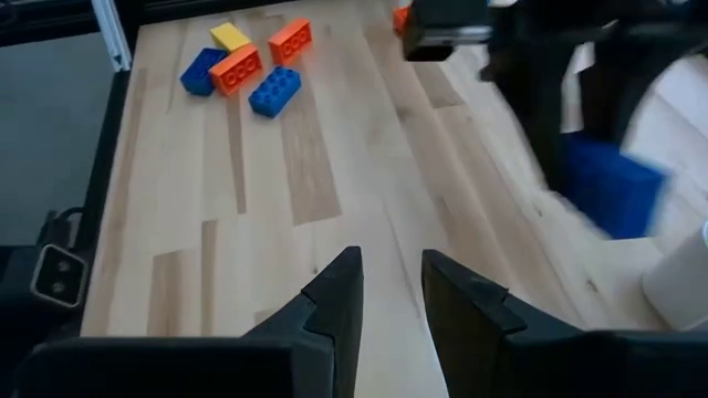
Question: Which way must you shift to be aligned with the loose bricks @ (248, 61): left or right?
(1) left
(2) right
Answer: 1

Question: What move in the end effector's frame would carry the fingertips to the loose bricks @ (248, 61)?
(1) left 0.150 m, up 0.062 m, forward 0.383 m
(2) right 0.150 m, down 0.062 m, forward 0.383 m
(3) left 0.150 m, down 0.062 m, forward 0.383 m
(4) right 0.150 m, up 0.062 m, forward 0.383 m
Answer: 1

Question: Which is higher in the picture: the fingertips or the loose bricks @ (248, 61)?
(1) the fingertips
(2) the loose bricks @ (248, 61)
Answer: 2

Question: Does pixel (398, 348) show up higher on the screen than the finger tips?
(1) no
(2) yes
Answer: 1

